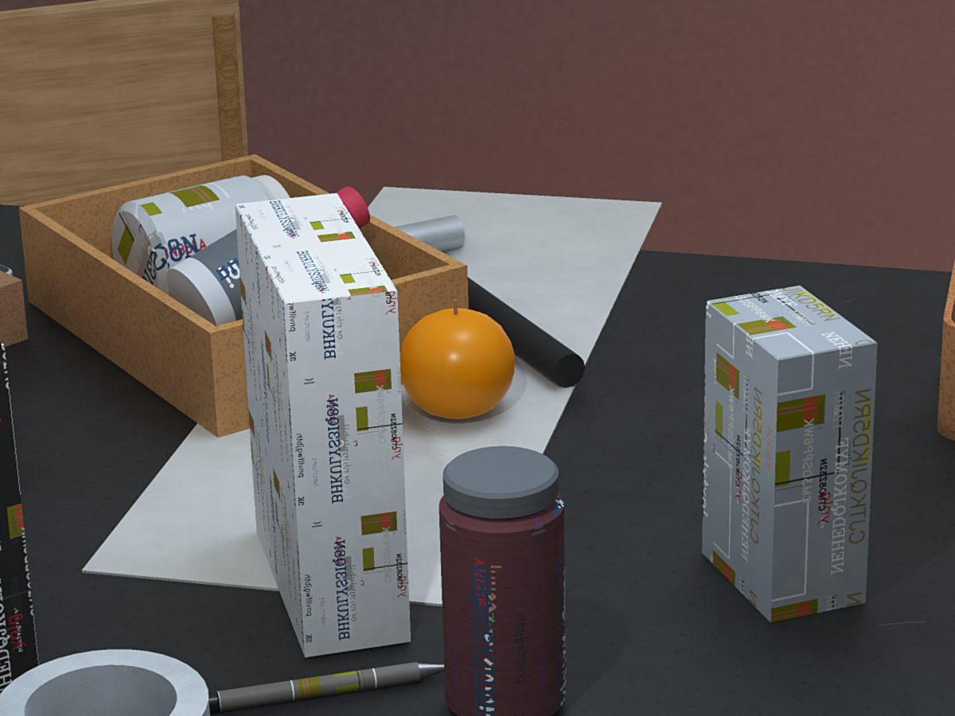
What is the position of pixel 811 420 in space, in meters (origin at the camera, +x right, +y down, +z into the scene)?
(0.182, 0.034, 1.345)

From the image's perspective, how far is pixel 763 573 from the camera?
138.6 centimetres

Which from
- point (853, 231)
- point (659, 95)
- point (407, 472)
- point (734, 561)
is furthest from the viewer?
point (659, 95)

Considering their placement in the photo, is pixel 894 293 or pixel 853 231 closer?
pixel 894 293

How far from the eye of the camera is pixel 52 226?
5.867 ft

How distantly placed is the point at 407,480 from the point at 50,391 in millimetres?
295

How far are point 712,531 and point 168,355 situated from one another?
422mm

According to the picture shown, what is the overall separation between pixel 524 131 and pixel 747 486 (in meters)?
3.779

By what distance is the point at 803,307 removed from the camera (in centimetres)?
138.8

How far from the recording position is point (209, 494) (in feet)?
5.086

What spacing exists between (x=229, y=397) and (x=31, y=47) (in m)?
1.368

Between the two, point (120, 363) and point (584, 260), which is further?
point (584, 260)

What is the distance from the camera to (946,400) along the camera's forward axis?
5.238 ft

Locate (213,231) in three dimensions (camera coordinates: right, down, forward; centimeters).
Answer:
(-19.1, -9.2, 178.8)

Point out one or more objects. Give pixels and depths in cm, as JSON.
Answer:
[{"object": "box", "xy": [325, 422], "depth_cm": 130.9}, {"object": "jar", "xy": [503, 583], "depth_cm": 124.9}]

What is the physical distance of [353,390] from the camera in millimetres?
1306

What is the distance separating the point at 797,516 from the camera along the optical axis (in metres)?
1.366

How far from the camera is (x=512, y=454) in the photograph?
1275 mm
